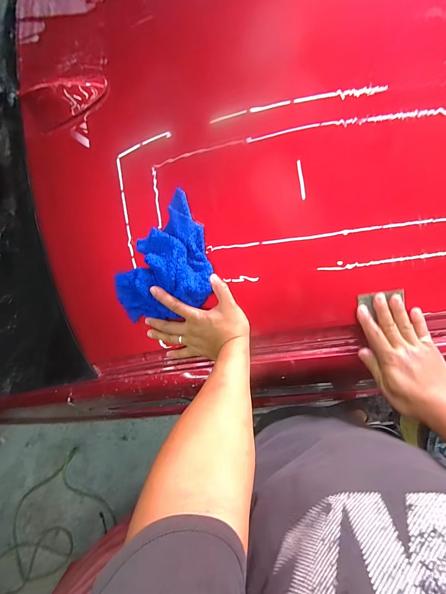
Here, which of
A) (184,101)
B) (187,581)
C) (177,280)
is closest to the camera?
(187,581)

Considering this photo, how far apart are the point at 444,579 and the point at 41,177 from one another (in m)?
0.76

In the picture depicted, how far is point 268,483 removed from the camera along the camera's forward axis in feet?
0.94

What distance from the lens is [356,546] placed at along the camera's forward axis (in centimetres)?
18.6

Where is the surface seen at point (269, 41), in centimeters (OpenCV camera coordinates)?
(11.2, -62.0, 67.0)

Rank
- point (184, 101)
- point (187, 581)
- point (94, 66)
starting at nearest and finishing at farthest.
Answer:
1. point (187, 581)
2. point (94, 66)
3. point (184, 101)

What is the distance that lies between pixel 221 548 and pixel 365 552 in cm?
9.7

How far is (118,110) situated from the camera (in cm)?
64.0

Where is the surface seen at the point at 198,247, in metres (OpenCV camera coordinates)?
(-0.042, -0.082, 0.462)

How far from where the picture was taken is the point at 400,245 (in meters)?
1.58

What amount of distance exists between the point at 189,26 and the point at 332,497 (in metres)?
0.86

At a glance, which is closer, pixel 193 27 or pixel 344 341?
pixel 344 341

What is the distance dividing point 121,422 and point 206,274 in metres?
2.00

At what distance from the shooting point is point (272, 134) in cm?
103.4

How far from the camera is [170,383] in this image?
52.9 centimetres

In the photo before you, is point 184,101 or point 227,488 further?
point 184,101

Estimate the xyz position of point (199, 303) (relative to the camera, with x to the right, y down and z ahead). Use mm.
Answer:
(-40, 11, 470)

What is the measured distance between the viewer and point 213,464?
0.25 meters

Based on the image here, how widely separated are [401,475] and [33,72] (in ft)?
2.94

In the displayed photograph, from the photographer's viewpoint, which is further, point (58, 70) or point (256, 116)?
point (256, 116)

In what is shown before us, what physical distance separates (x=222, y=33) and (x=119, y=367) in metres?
0.78

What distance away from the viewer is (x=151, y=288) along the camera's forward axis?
0.44 meters

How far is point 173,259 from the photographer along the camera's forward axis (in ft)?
1.43
